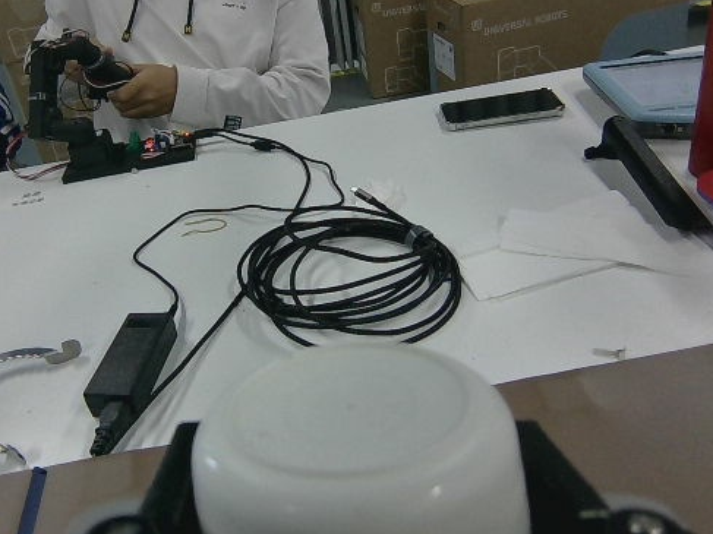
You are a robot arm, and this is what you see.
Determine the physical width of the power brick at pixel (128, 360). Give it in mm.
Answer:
53 mm, roughly.
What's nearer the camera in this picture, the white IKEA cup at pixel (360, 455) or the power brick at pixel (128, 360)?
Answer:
The white IKEA cup, it seems.
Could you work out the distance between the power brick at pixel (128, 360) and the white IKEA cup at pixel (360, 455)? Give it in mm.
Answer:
Somewhere around 527 mm.
